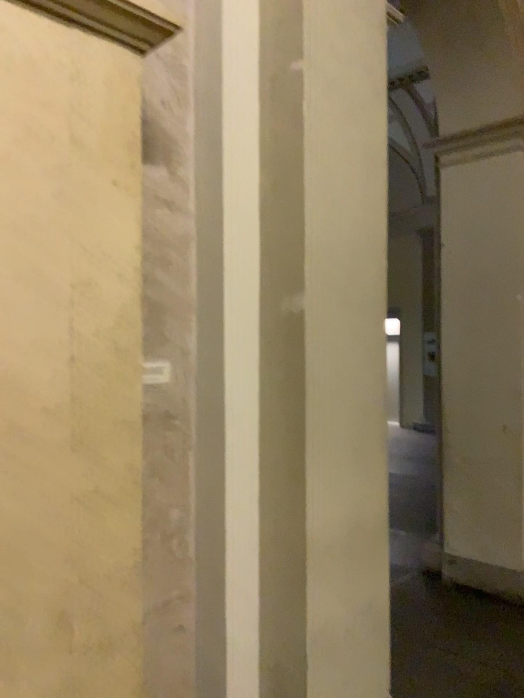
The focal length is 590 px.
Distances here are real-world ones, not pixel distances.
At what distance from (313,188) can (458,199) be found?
249 centimetres

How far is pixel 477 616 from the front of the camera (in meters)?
3.70

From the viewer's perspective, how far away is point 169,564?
2051 mm

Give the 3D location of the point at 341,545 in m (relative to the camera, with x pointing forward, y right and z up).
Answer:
(2.19, 0.29, -0.74)

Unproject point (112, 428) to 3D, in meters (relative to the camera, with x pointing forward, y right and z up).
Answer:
(1.61, -0.42, -0.22)

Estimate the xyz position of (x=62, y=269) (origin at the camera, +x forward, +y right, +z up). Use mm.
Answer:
(1517, -519, 200)

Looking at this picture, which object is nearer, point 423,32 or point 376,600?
point 376,600

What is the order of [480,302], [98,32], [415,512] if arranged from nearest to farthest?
[98,32]
[480,302]
[415,512]

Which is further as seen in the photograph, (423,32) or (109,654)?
(423,32)

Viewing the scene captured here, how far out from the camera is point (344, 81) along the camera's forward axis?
222cm

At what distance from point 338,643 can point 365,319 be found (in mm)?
1223

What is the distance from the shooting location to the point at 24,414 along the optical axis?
1.45m

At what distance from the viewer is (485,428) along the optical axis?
406cm

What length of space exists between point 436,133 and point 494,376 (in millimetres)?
1836

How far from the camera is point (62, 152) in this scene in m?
1.52

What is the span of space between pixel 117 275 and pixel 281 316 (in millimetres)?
652

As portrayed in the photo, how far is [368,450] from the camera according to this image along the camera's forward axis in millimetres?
2332

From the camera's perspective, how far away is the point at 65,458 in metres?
1.52

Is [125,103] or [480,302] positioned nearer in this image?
[125,103]

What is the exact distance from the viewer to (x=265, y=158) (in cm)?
213

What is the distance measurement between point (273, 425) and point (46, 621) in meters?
0.94

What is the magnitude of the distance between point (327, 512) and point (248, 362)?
0.61 meters

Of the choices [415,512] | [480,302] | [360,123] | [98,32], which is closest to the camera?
[98,32]
